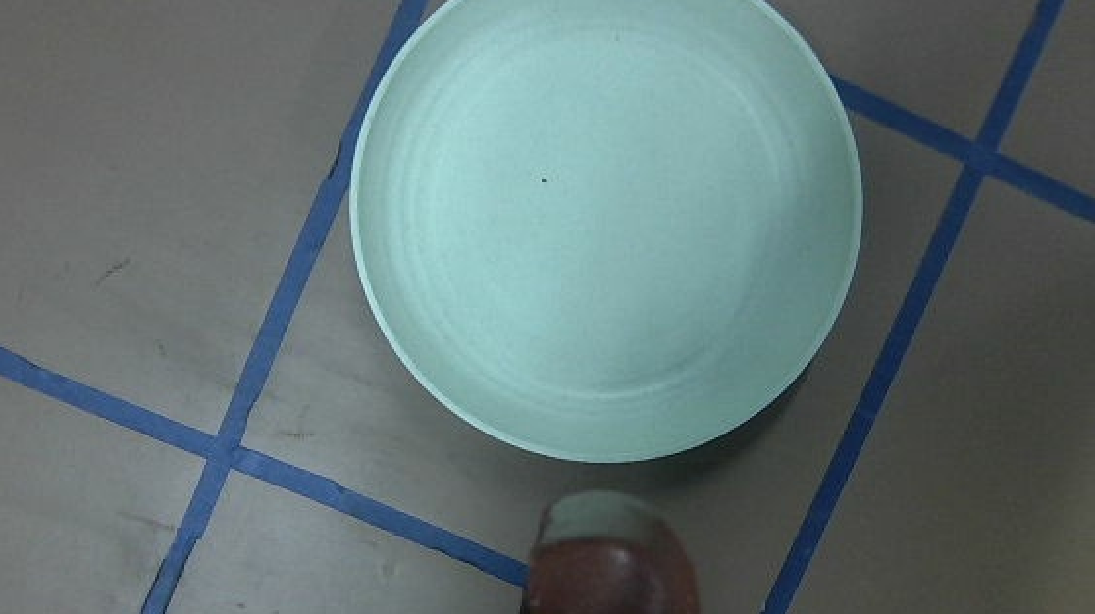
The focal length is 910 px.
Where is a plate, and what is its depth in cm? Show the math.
Position in the image: (605, 179)
Opposite edges: (352, 204), (860, 204)
Apparent size = 860 - 352 = 508 px
Physical size: about 20.0 cm
Distance from the camera = focal length * physical size / apparent size = 910 * 20.0 / 508 = 35.8 cm
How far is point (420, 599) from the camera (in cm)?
38.2
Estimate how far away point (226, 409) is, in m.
0.38
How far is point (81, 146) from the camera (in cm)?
36.7
